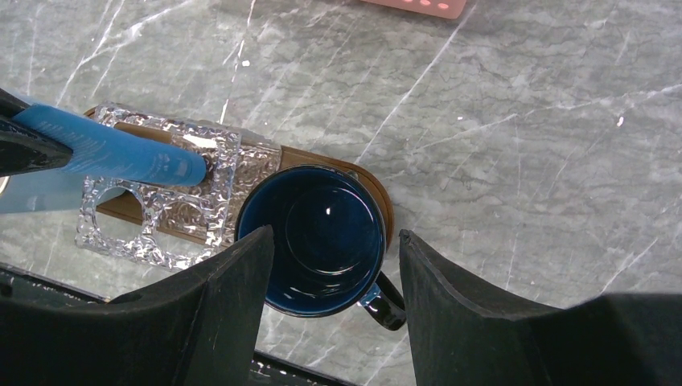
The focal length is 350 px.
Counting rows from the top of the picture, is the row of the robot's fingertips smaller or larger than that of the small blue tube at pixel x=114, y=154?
larger
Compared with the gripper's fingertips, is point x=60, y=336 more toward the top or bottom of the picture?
bottom
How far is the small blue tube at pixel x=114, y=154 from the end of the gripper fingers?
0.133 m
